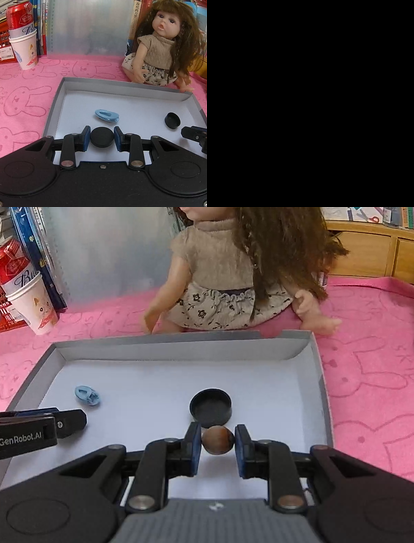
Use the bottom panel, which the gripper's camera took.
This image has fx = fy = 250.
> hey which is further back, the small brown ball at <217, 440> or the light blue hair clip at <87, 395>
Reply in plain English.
Of the small brown ball at <217, 440> and the light blue hair clip at <87, 395>, the more distant from the viewpoint is the light blue hair clip.
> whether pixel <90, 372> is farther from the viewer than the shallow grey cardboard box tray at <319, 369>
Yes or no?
Yes
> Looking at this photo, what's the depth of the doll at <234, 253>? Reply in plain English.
In camera coordinates, the doll at <234, 253> has a depth of 24.0 cm.
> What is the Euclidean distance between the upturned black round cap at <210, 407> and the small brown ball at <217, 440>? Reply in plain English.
The actual distance between the upturned black round cap at <210, 407> and the small brown ball at <217, 440> is close to 7.3 cm.
